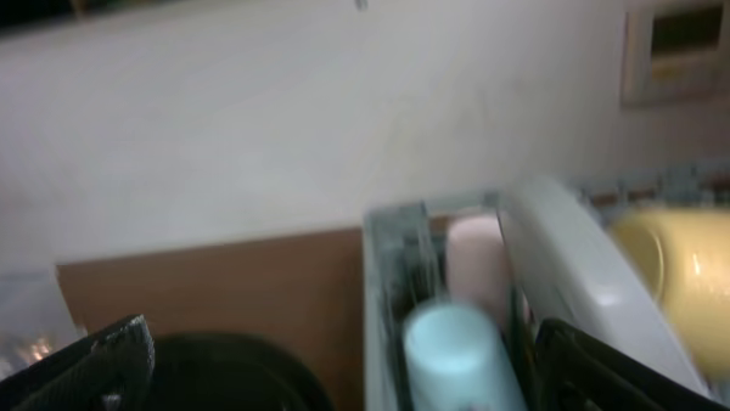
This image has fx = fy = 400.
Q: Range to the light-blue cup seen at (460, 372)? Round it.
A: approx. 22 cm
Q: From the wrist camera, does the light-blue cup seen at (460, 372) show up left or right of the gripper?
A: right
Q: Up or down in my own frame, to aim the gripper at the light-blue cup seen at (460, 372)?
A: down
